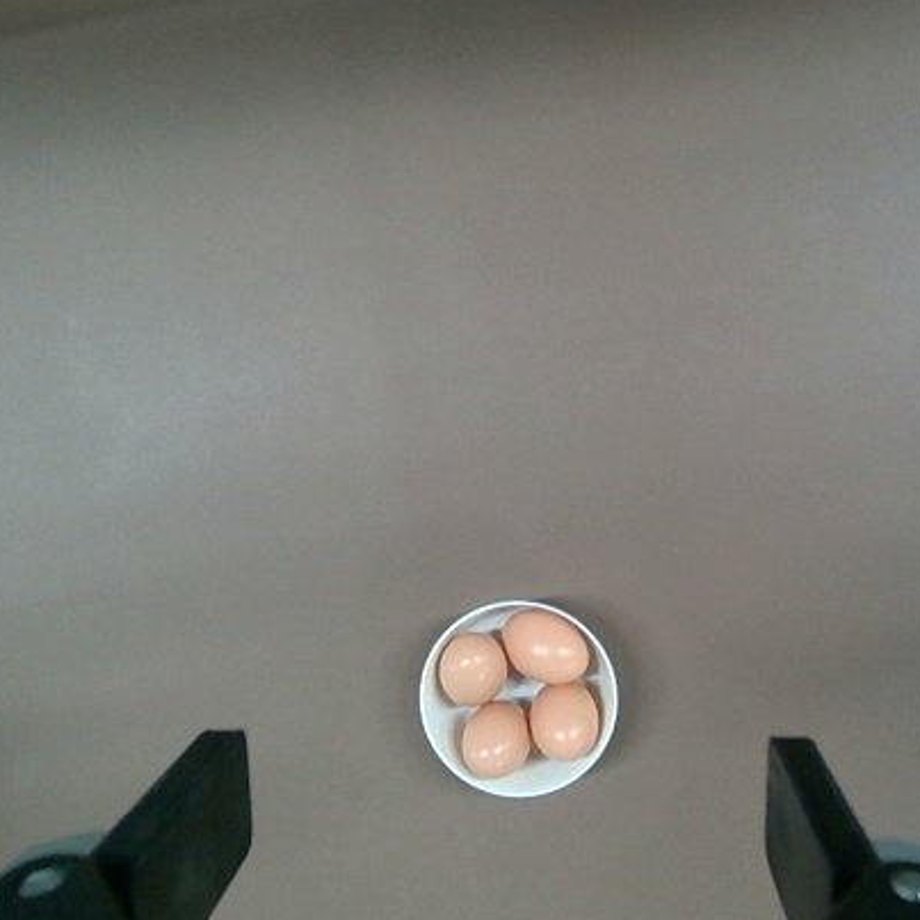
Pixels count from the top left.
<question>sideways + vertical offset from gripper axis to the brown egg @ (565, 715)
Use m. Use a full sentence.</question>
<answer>The in-plane displacement from the gripper axis to the brown egg @ (565, 715) amounts to 0.009 m right and 0.150 m down.</answer>
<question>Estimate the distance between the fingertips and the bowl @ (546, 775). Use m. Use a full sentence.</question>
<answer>The bowl @ (546, 775) lies roughly 0.399 m from the fingertips.</answer>
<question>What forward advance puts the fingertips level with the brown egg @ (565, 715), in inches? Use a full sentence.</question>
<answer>In the pointing direction, the distance still to close between the jaws and the brown egg @ (565, 715) is 13.8 in.</answer>
